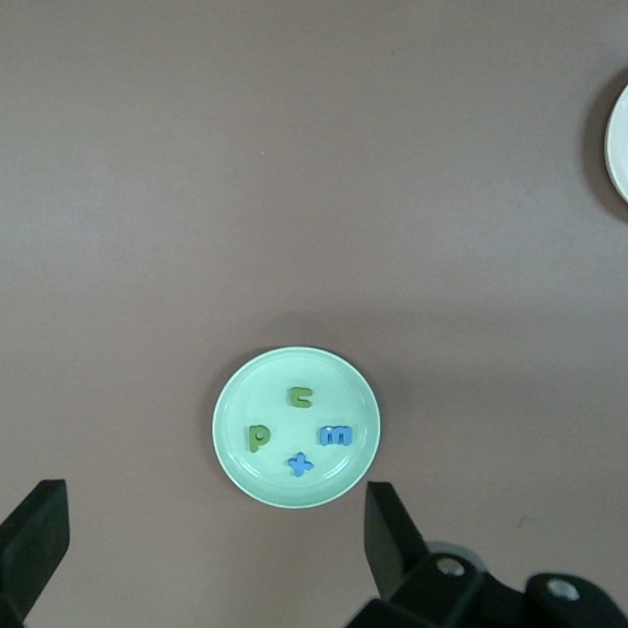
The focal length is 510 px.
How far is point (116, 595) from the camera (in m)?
0.652
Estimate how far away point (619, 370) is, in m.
0.634
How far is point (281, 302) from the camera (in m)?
0.614
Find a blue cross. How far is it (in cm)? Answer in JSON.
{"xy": [300, 464], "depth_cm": 62.2}
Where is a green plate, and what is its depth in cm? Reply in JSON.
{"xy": [298, 417], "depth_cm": 62.3}
